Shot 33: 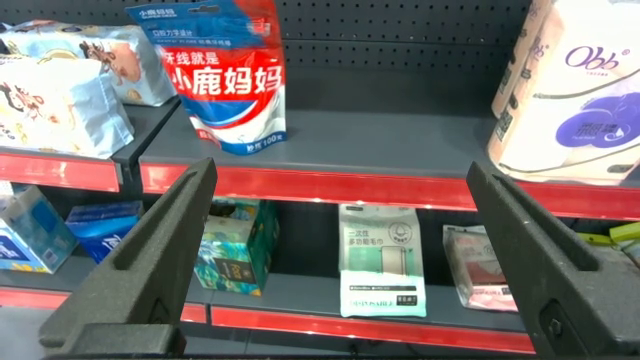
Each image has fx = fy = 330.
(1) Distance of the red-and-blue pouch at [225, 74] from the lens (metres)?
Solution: ~0.373 meters
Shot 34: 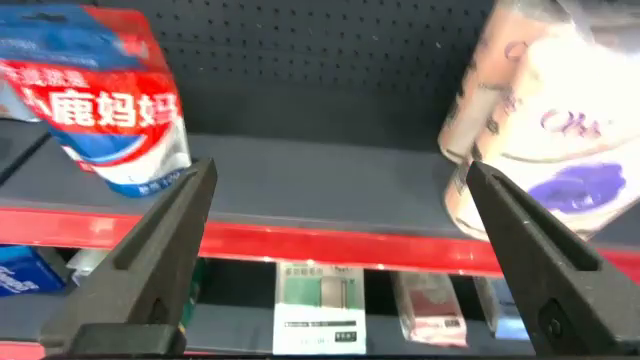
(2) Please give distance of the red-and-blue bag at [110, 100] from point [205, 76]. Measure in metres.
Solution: ~0.265 meters
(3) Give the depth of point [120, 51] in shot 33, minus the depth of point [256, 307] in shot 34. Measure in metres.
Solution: -0.203 meters
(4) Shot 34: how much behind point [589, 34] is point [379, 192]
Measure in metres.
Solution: ~0.162 meters
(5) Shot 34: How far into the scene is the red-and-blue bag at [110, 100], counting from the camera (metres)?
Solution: ~0.283 meters
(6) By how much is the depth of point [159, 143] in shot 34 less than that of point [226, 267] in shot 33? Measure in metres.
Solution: 0.303 meters
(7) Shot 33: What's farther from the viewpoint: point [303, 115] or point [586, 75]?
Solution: point [303, 115]
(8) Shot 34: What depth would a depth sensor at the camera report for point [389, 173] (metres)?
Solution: ~0.403 meters
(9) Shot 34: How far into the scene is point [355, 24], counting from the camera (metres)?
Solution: ~0.471 meters
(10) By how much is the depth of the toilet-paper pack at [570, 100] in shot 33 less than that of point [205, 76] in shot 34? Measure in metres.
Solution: 0.209 meters
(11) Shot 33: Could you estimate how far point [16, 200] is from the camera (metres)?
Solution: ~0.635 meters
